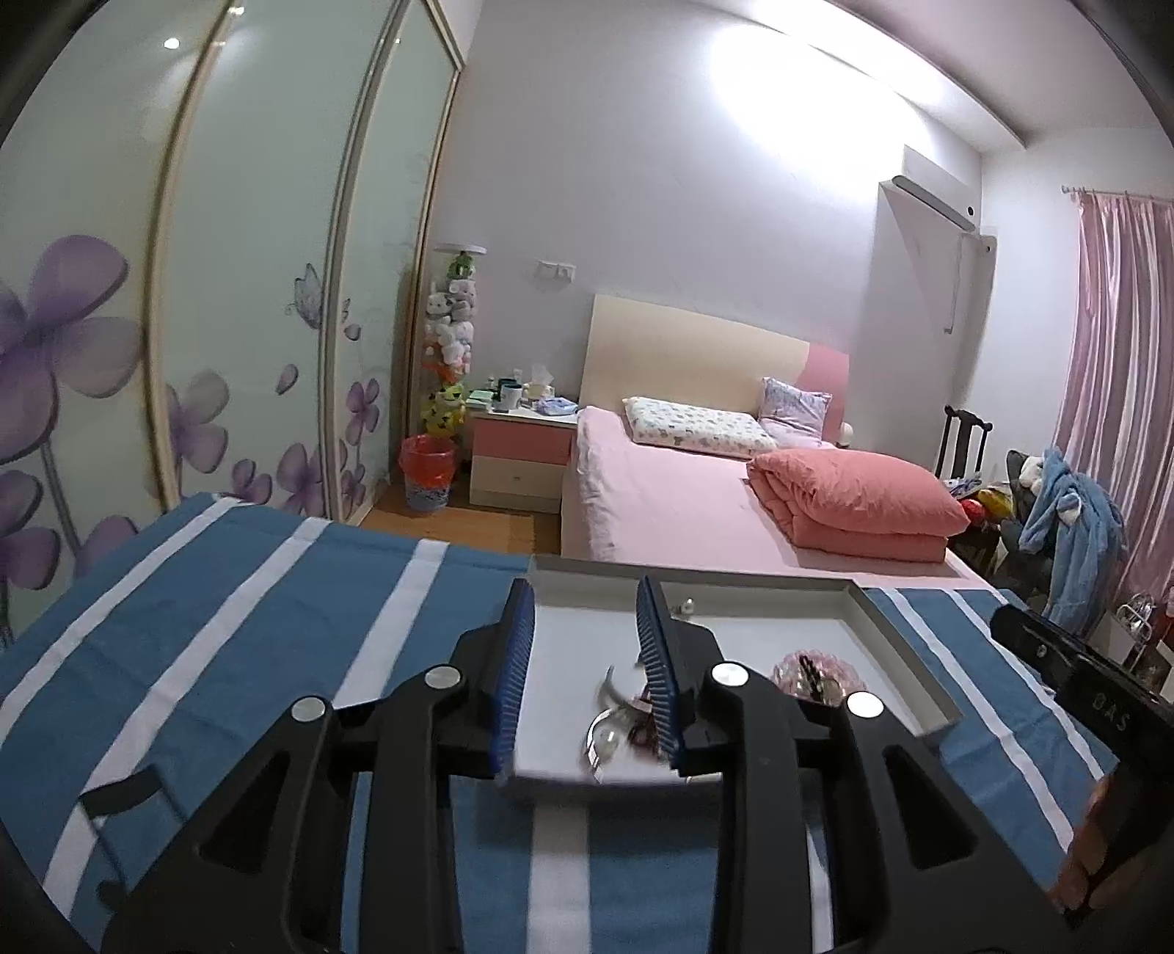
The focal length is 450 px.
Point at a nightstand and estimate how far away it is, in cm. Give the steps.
Pixel: (519, 448)
Edge pixels: (515, 509), (525, 409)
Apparent span = sqrt((525 - 515)^2 + (509 - 409)^2) = 100 px
Physical span ≈ 46.7 cm
Depth = focal length * physical span / apparent span = 450 * 46.7 / 100 = 210.2 cm
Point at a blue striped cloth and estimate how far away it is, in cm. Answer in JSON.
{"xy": [230, 610], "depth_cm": 25.8}
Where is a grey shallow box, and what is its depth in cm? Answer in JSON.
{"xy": [585, 604], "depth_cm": 36.3}
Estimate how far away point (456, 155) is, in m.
1.770
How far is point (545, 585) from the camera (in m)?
0.364
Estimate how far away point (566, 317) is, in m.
2.112
